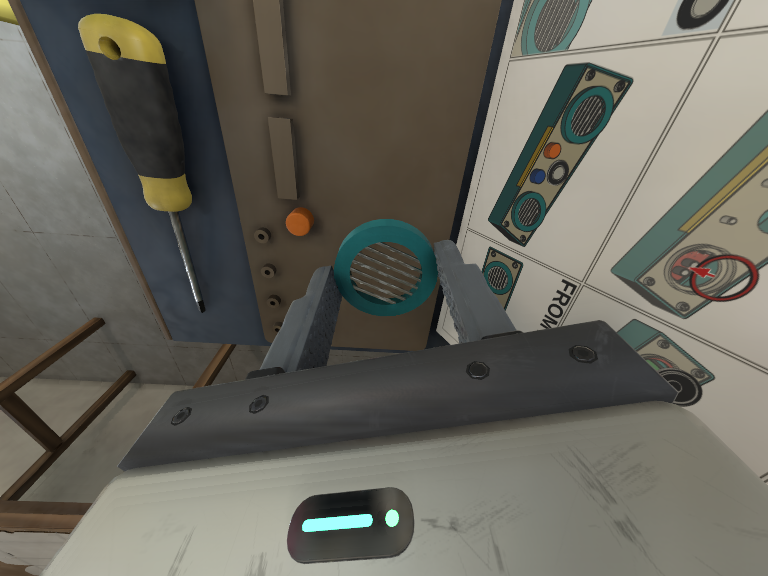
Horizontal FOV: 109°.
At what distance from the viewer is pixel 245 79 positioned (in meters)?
0.17

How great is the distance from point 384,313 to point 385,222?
5.4cm

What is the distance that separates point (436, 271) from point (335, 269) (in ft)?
0.18

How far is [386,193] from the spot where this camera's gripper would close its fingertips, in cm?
7.8

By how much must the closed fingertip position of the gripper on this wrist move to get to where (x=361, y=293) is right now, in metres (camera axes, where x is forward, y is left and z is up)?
(0.005, 0.014, -0.013)

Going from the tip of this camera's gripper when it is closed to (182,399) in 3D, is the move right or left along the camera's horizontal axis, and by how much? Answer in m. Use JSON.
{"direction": "left", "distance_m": 0.054}

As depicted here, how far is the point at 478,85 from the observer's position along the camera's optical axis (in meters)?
0.17

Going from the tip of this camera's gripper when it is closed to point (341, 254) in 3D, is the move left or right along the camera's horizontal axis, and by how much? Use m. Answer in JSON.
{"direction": "left", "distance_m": 0.023}

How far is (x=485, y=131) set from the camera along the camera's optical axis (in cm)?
17.9

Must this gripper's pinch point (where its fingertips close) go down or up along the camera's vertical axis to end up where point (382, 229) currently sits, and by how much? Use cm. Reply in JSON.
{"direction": "up", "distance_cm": 1.8}

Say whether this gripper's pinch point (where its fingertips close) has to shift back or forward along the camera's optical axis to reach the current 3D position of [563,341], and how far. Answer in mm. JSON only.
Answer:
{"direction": "back", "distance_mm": 94}

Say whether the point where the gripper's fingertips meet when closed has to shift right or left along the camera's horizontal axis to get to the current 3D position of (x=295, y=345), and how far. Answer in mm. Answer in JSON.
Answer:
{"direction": "left", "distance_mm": 33}

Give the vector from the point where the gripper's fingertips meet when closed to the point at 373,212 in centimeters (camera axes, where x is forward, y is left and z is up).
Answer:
(5.8, 0.9, 4.8)

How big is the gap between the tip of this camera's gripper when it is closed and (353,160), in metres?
0.09

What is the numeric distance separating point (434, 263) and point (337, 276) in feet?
0.17

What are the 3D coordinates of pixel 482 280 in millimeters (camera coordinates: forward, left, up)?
(105, -38, 3)

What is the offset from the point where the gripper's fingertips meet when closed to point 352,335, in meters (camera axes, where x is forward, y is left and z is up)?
(0.125, 0.033, -0.058)

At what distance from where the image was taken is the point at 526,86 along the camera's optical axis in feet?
0.50

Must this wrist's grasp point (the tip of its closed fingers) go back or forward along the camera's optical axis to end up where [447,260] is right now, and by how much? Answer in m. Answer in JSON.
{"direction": "back", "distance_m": 0.028}

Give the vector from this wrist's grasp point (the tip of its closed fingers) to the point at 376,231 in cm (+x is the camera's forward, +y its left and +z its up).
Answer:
(-1.8, 0.5, 1.7)
